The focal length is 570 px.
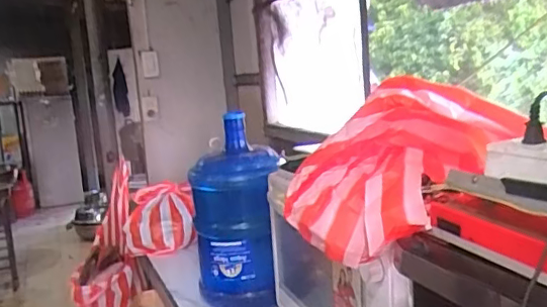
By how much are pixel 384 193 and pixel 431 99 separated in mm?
162

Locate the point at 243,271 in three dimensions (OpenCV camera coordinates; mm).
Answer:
(-74, 287, 1398)

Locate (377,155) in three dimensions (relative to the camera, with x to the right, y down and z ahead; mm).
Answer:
(182, 3, 999)

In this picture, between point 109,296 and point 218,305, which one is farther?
point 109,296

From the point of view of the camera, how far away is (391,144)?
0.978 meters

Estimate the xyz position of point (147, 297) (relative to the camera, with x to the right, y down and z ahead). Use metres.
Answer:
(-0.475, 0.542, 2.166)

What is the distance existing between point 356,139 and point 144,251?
116.5 centimetres

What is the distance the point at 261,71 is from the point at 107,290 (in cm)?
114.2

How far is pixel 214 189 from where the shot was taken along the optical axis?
134.2 cm

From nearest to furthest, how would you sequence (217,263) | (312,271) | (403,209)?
(403,209)
(312,271)
(217,263)

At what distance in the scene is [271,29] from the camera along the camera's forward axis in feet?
7.585

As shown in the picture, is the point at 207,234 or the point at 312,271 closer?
the point at 312,271

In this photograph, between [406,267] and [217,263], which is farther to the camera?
[217,263]

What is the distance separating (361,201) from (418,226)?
126 millimetres

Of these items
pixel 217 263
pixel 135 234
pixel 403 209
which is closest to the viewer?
pixel 403 209

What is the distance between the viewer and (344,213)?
0.919 meters

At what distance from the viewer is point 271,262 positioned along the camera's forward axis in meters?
1.369

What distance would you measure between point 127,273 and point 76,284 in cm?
21.3

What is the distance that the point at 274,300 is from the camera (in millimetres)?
1400

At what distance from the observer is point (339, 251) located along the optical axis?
90.4 centimetres

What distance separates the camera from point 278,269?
1329 mm

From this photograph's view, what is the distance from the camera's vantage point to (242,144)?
1470mm

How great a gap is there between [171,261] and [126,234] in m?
0.170
